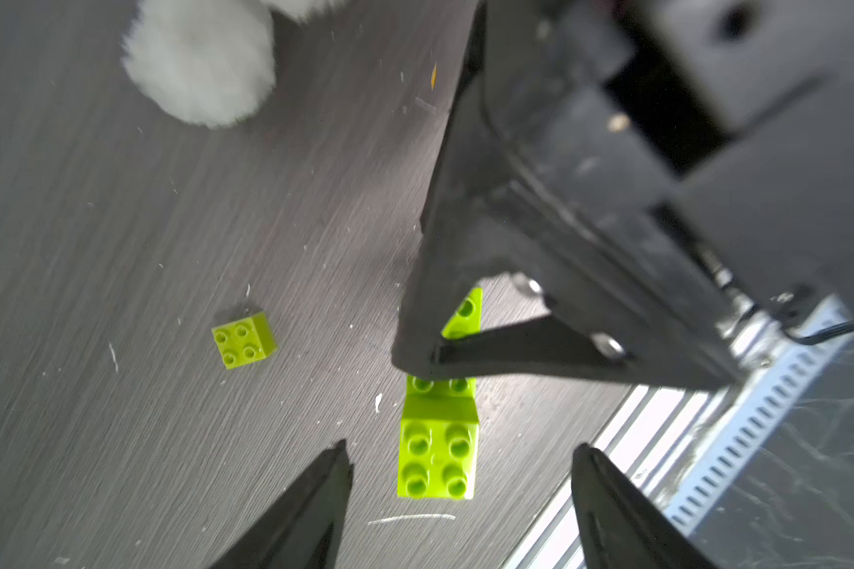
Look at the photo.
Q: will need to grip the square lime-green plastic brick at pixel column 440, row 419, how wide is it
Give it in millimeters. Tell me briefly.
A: Somewhere near 30 millimetres.
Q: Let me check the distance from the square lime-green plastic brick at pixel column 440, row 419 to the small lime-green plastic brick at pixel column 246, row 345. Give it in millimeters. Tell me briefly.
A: I get 194 millimetres.
